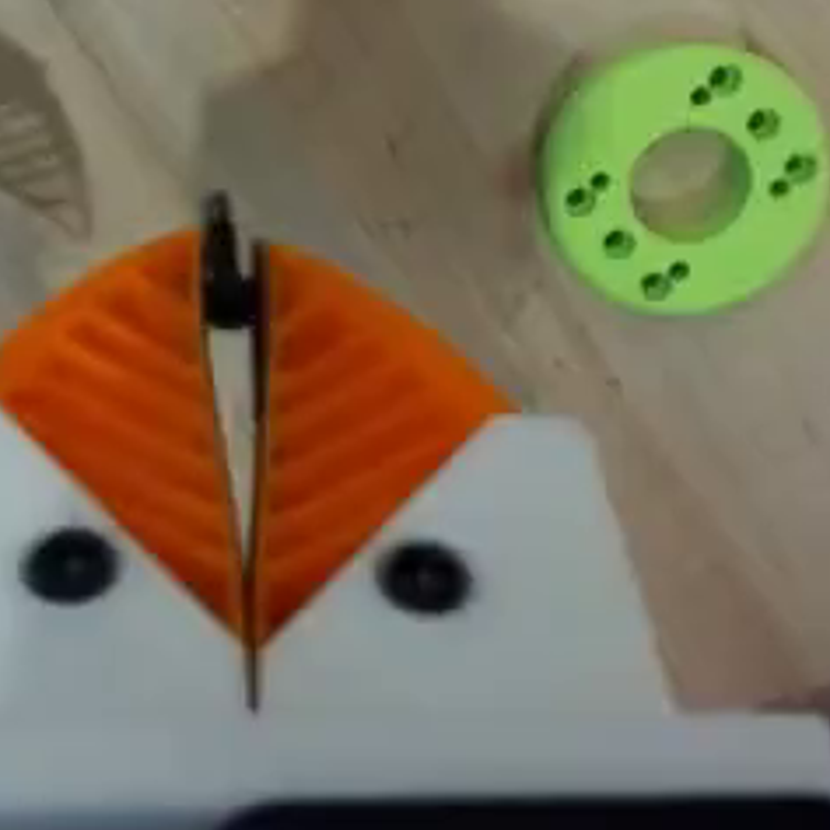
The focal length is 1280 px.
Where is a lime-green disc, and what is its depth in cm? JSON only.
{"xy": [670, 264], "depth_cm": 41.5}
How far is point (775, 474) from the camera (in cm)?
45.3
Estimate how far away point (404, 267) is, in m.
0.436
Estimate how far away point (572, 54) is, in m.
0.415
